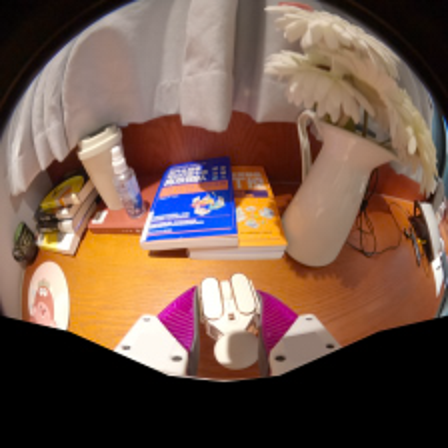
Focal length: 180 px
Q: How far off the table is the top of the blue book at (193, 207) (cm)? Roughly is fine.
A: 6
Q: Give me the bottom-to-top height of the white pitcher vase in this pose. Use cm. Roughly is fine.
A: 21
